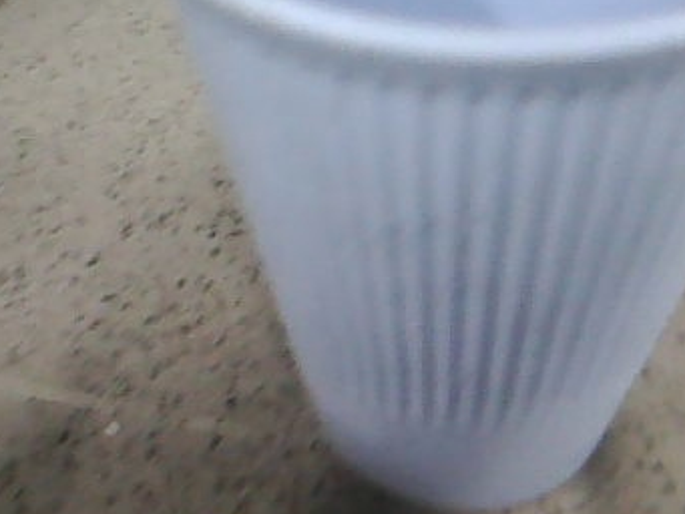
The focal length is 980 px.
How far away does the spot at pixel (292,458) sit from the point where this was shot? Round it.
7 in
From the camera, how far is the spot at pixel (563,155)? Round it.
4 in
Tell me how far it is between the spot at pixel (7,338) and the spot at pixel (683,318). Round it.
5 in
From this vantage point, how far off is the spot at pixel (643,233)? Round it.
4 in
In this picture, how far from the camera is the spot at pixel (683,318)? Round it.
8 in
